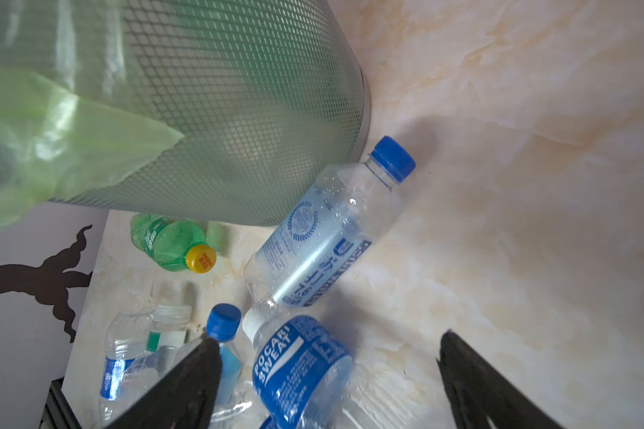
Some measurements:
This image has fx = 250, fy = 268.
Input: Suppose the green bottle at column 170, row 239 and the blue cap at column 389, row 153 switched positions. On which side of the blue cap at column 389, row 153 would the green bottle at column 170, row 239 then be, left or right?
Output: Right.
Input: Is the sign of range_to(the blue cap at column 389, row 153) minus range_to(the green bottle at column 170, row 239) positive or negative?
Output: Negative.
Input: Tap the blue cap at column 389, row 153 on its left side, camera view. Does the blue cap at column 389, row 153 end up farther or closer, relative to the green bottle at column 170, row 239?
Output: Farther.
